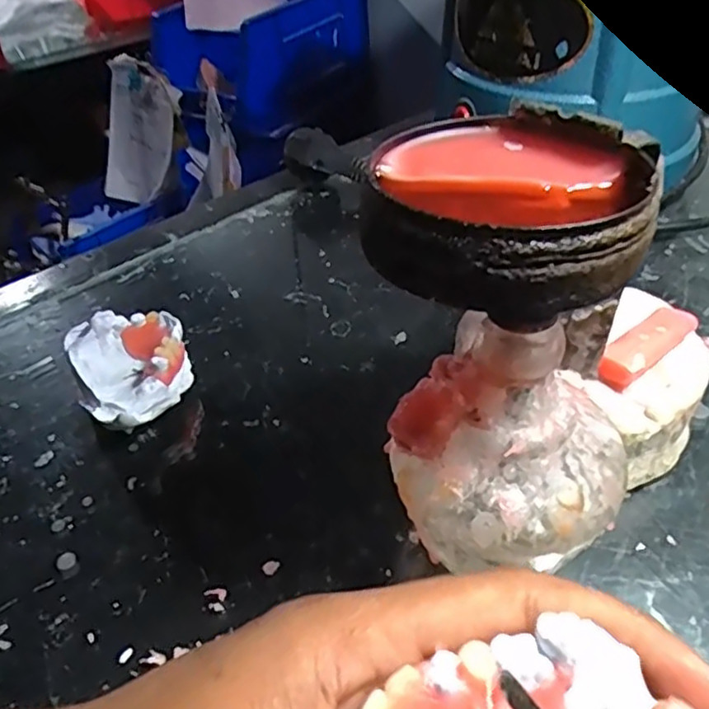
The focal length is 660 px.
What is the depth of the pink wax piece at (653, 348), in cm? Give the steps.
Opposite edges: (600, 381), (686, 311)
Actual size ~ 4.3 cm
Apparent size = sqrt((686 - 600)**2 + (381 - 311)**2) = 111 px
Distance = focal length * actual size / apparent size = 660 * 4.3 / 111 = 25.6 cm
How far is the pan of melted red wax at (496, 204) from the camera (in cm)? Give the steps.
Opposite edges: (295, 171), (635, 140)
Actual size ~ 9.3 cm
Apparent size = sqrt((635 - 295)**2 + (171 - 140)**2) = 341 px
Distance = focal length * actual size / apparent size = 660 * 9.3 / 341 = 18.0 cm
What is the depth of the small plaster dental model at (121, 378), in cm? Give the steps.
Opposite edges: (71, 367), (192, 367)
Actual size ~ 5.5 cm
Apparent size = 192 - 71 = 121 px
Distance = focal length * actual size / apparent size = 660 * 5.5 / 121 = 30.0 cm
